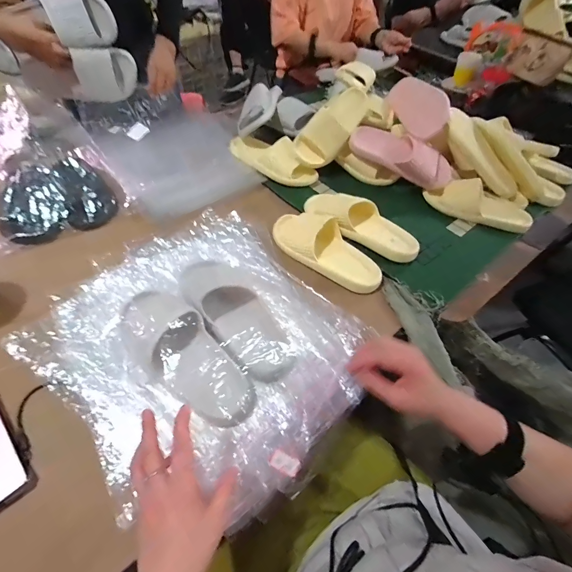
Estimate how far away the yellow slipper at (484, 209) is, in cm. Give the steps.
Opposite edges: (422, 192), (532, 224)
Real span across the view ≈ 27.7 cm
Span in the image = √((532 − 422)² + (224 − 192)²) = 115 px
Focal length ≈ 310 px
Distance from the camera = focal length × real span ÷ span in the image = 310 × 27.7 ÷ 115 = 74.7 cm
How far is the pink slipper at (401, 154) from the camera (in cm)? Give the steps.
Opposite edges: (354, 130), (453, 180)
Real span across the view ≈ 28.0 cm
Span in the image = √((453 − 354)² + (180 − 130)²) = 111 px
Distance from the camera = focal length × real span ÷ span in the image = 310 × 28.0 ÷ 111 = 78.2 cm
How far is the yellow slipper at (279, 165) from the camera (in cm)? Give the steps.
Opposite edges: (237, 136), (311, 185)
Real span across the view ≈ 23.5 cm
Span in the image = √((311 − 237)² + (185 − 136)²) = 89 px
Distance from the camera = focal length × real span ÷ span in the image = 310 × 23.5 ÷ 89 = 81.9 cm
